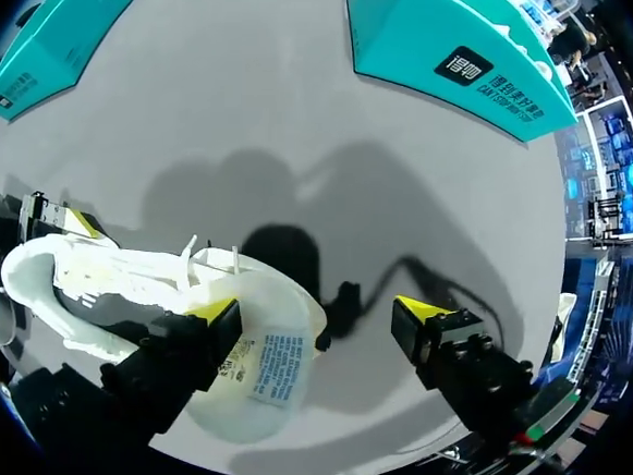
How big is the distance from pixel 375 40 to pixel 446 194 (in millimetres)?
184

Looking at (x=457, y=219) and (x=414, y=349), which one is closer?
(x=414, y=349)

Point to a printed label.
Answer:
(274, 366)

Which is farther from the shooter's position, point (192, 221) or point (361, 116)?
point (361, 116)

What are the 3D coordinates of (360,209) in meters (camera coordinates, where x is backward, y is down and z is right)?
(-0.213, -0.026, 0.041)

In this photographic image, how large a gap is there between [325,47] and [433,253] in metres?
0.269

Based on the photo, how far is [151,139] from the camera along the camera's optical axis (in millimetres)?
173

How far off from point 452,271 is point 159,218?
31.6 cm

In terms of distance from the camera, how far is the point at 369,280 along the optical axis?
21.6 centimetres

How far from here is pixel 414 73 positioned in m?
0.192

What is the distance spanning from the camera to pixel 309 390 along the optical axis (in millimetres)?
207

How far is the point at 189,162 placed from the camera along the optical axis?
182 millimetres

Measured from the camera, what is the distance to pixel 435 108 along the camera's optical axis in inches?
9.09

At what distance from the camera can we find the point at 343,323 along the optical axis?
212 millimetres

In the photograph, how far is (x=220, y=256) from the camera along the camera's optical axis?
0.178m

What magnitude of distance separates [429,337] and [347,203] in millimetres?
152

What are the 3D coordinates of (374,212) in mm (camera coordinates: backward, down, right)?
(-216, -23, 55)

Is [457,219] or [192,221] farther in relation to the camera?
[457,219]
